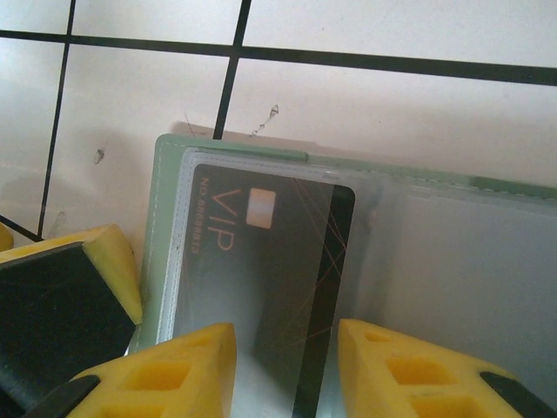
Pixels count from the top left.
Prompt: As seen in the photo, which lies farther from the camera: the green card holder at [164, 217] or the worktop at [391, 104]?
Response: green card holder

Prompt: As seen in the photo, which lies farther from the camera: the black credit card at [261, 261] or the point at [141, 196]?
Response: point at [141, 196]

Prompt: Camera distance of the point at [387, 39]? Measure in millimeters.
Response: 94

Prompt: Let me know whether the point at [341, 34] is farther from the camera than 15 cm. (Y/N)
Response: N

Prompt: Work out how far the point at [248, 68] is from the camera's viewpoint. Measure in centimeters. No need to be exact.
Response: 11

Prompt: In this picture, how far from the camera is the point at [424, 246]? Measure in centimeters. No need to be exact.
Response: 9

